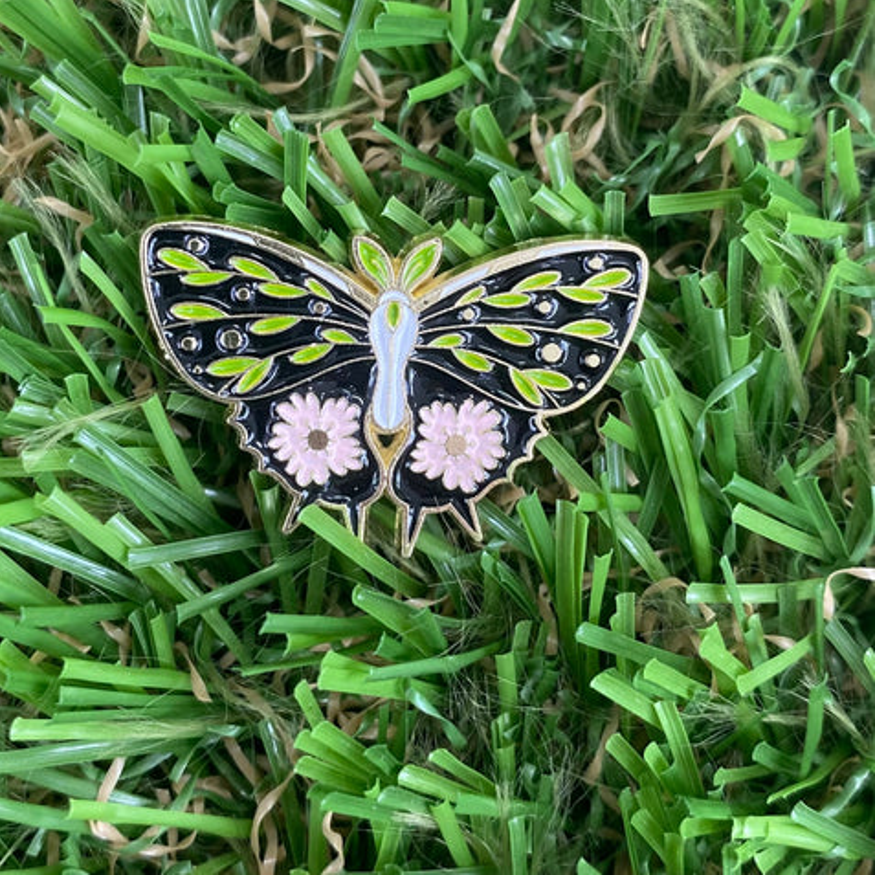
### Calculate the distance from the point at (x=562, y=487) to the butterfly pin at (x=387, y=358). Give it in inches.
Measured in 3D, the distance from the point at (x=562, y=487) to the butterfly pin at (x=387, y=358) is 0.7 inches.

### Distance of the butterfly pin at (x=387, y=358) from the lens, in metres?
The butterfly pin at (x=387, y=358) is at a depth of 0.138 metres.

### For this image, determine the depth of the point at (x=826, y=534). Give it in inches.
The point at (x=826, y=534) appears at a camera distance of 5.2 inches.

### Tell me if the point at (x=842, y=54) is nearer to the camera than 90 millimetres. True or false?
false

